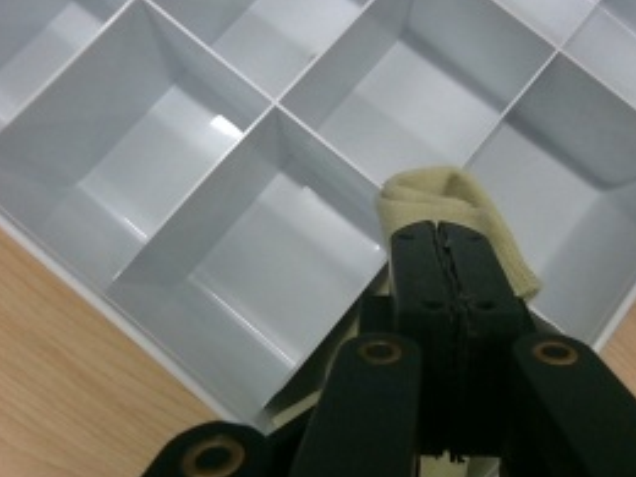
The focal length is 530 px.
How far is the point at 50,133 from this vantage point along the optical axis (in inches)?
7.95

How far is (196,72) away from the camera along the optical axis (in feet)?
0.740

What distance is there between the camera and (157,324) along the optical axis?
16.4 centimetres

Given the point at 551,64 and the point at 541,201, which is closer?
the point at 551,64

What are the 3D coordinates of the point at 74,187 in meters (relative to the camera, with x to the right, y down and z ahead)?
(-0.099, -0.021, 0.234)

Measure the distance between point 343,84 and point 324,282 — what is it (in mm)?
82

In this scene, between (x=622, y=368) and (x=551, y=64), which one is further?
(x=622, y=368)

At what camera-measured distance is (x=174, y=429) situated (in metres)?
0.221

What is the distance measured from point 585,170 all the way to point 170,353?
18.0 centimetres

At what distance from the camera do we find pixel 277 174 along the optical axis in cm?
22.9

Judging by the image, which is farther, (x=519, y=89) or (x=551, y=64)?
(x=519, y=89)

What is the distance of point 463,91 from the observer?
0.230m

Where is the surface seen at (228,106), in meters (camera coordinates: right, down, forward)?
(-0.037, -0.057, 0.234)

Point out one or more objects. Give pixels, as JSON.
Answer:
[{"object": "beige cloth", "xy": [426, 199]}]

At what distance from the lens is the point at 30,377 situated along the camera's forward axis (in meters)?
0.228

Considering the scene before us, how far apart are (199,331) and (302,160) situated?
0.263 ft

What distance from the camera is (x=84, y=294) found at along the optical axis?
149 mm

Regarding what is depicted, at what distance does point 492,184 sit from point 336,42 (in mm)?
91
